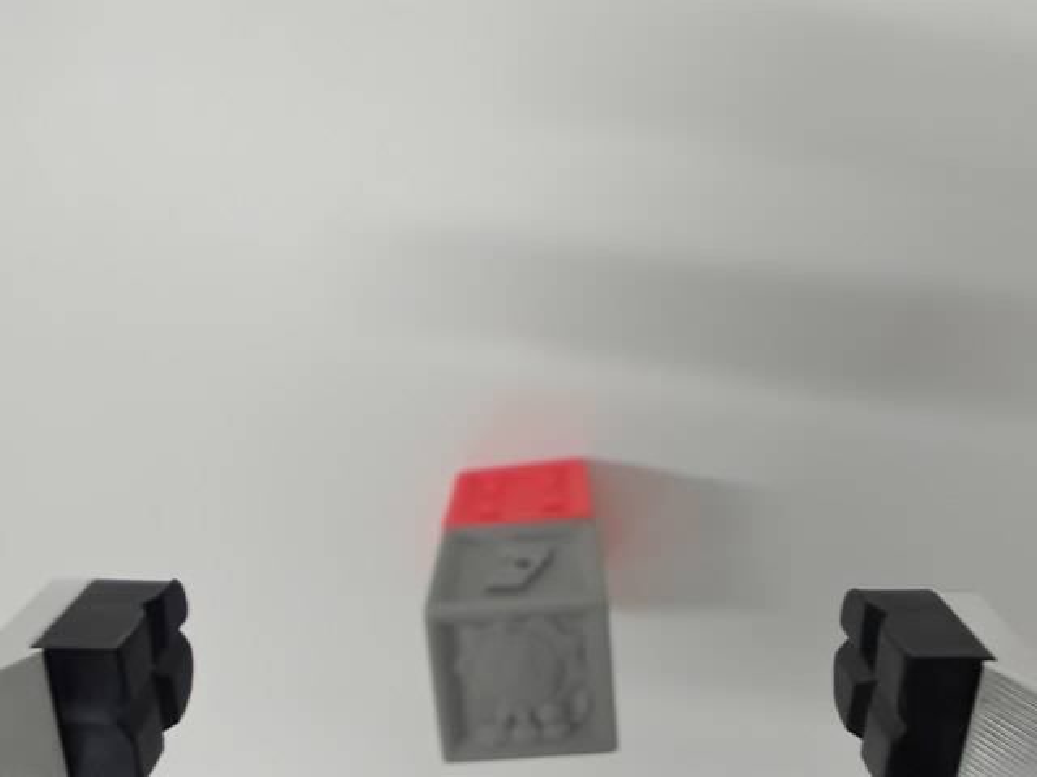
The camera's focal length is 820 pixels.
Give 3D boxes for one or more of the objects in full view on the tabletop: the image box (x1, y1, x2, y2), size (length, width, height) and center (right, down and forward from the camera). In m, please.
1. gray toy block: [426, 520, 617, 761]; [0.055, 0.053, 0.108]; [0.003, 0.072, 0.297] m
2. red toy block: [444, 460, 593, 529]; [0.053, 0.007, 0.046]; [0.001, 0.039, 0.320] m

